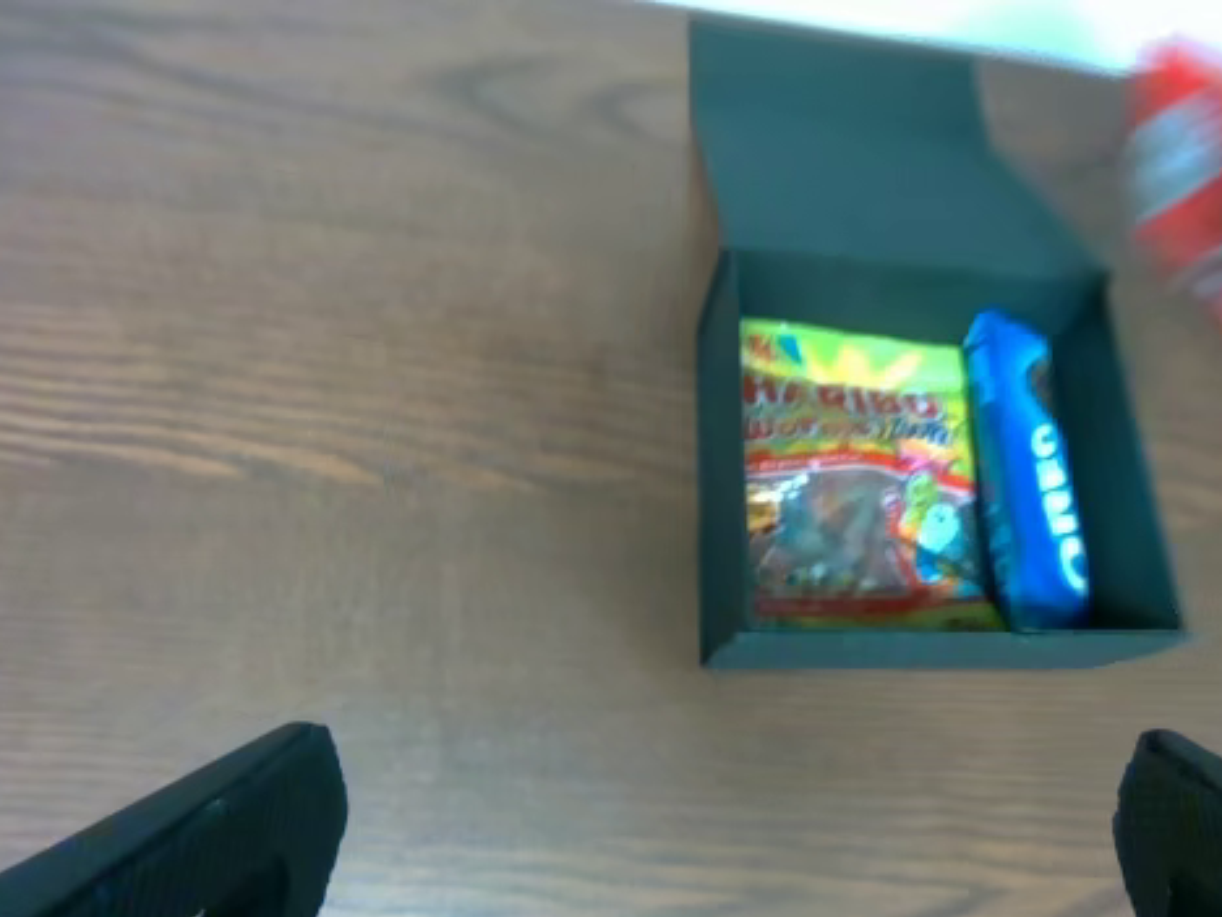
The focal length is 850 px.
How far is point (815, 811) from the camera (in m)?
0.376
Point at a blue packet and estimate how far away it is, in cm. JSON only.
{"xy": [1035, 536], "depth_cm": 40.3}
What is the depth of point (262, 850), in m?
0.080
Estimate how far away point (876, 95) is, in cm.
55.4
